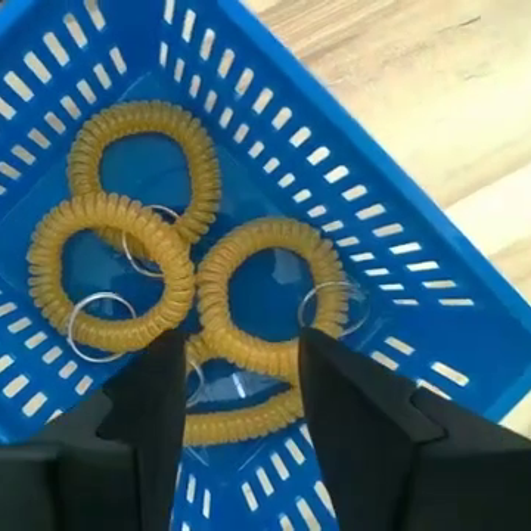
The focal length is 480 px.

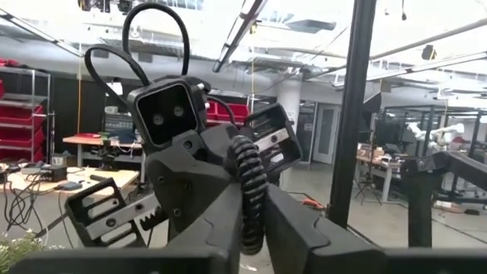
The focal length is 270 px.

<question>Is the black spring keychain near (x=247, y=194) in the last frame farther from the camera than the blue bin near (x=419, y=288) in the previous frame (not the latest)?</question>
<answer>nope</answer>
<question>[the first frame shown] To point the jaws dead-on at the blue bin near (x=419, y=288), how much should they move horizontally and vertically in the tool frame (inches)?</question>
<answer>right 2 / up 0</answer>
